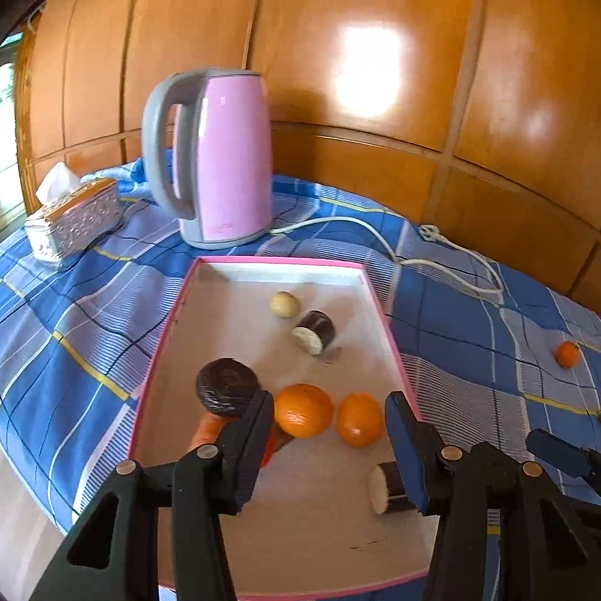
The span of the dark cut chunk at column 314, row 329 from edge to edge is 32 mm.
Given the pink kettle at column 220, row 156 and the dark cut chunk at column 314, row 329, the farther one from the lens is the pink kettle.
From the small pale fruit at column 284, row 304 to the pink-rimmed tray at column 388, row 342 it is 101 mm.
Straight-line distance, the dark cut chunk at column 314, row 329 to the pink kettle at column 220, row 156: 237 mm.
